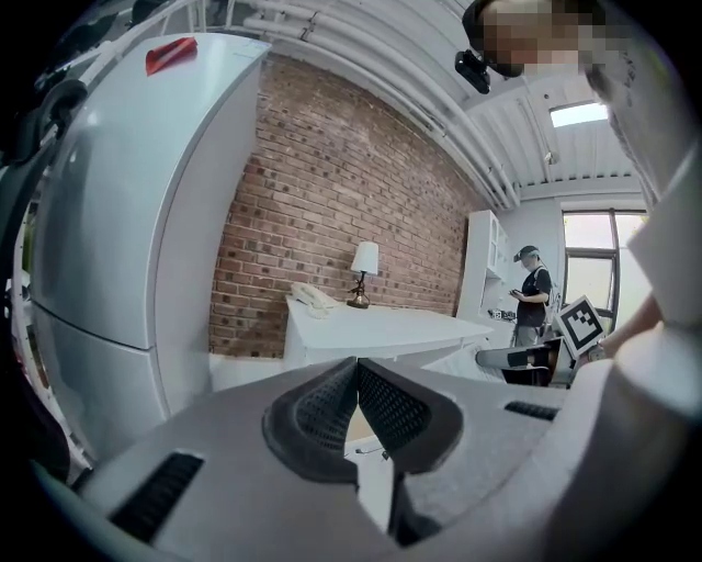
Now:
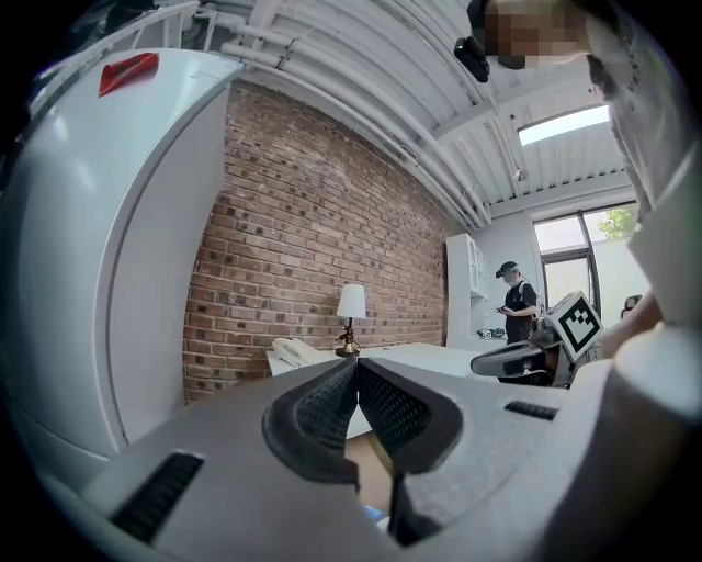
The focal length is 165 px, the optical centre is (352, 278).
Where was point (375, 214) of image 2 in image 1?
[397, 180]
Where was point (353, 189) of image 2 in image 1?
[376, 154]
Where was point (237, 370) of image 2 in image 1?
[258, 310]
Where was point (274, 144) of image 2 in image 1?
[301, 111]
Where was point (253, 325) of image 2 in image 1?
[276, 271]
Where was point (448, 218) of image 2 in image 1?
[474, 194]
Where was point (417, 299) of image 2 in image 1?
[431, 268]
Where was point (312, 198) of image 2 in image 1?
[335, 161]
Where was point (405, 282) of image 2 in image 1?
[421, 250]
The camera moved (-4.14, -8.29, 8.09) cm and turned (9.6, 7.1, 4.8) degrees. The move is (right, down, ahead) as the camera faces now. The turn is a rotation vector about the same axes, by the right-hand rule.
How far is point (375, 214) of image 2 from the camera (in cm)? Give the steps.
In image 1: (397, 180)
Lens distortion: too large to triangulate
Depth by eye ≈ 120.6 cm
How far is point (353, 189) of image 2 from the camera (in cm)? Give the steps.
In image 1: (376, 154)
Lens distortion: too large to triangulate
Depth by eye ≈ 110.8 cm
